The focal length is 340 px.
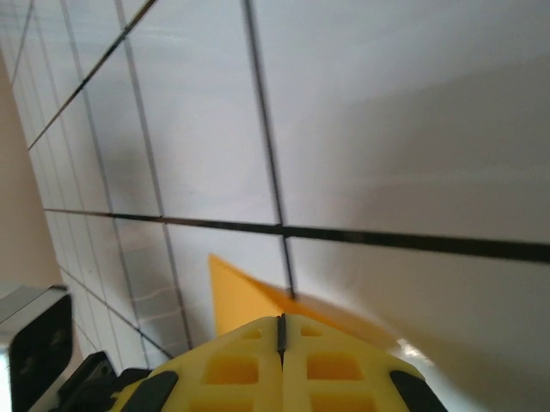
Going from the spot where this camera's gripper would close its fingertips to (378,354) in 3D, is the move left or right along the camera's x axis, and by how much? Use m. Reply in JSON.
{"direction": "right", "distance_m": 0.019}

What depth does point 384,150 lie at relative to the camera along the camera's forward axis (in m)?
0.080

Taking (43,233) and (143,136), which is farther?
(43,233)

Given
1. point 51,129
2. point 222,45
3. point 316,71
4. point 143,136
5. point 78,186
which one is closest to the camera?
point 316,71

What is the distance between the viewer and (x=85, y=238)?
0.361 metres

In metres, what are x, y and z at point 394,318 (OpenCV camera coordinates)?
(0.032, 0.029, 0.089)

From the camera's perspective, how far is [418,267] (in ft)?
0.263

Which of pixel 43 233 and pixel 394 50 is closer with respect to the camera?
pixel 394 50

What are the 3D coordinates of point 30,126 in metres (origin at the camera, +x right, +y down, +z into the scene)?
(-0.352, -0.120, 0.484)

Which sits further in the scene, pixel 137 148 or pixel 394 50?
pixel 137 148

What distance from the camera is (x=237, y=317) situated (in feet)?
0.492

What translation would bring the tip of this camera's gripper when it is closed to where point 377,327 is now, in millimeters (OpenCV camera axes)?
(26, -2, 0)

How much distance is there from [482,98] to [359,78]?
28 millimetres

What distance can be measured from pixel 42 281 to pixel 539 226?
717 mm

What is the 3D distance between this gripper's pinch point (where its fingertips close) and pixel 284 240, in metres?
0.033

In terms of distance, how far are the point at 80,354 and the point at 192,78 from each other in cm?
67.1

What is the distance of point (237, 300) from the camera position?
0.481 feet

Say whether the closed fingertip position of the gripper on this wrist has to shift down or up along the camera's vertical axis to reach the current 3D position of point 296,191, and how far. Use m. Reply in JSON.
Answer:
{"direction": "up", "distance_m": 0.040}

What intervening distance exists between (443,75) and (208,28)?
0.287 feet

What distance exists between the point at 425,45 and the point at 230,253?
0.341 ft

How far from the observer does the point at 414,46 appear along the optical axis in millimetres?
70

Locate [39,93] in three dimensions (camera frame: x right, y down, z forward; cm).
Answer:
(-26.7, -13.2, 38.2)

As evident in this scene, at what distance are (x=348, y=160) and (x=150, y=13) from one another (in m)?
0.122

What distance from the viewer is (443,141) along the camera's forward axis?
70 millimetres

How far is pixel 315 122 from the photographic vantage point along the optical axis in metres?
0.094

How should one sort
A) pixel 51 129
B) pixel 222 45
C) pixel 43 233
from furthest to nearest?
pixel 43 233
pixel 51 129
pixel 222 45

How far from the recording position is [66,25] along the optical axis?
0.808 ft
